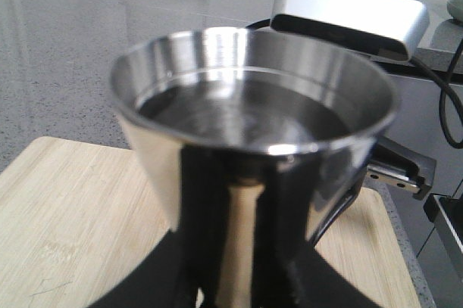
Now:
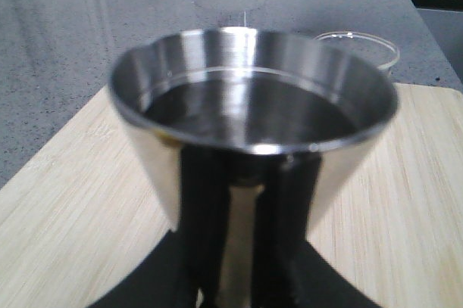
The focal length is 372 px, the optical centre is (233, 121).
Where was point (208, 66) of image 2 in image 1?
moved
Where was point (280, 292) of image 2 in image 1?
on the gripper
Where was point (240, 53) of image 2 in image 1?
moved
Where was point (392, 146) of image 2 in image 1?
hidden
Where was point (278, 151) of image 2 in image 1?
moved
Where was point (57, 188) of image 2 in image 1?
out of view
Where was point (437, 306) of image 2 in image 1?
out of view
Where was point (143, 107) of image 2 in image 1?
moved
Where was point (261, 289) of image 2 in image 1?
on the gripper
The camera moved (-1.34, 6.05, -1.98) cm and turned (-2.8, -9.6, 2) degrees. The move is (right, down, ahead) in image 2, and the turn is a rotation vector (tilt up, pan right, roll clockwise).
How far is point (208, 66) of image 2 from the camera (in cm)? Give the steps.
In image 1: it moved, so can't triangulate
Depth by eye ≈ 10.5 cm
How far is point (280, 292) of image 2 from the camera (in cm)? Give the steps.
In image 1: it moves with the camera, so can't triangulate
Depth by eye ≈ 6.8 cm
